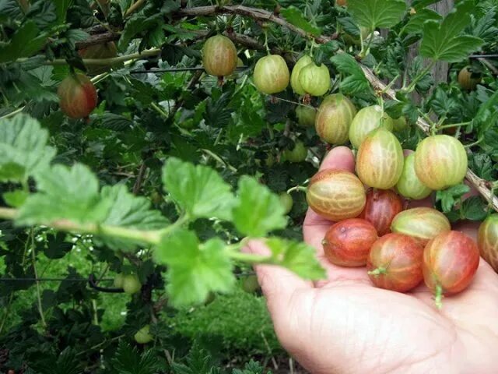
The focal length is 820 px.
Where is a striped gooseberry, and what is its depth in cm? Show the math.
Pixel: (450, 263)
Edges: (436, 305), (461, 232)
Apparent size = √((461 - 436)² + (305 - 232)²) = 77 px
Real size ≈ 2.9 cm
Depth = focal length × real size / apparent size = 820 × 2.9 / 77 = 30.9 cm
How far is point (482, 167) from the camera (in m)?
0.319
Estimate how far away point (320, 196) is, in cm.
34.3
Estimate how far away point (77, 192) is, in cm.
19.6
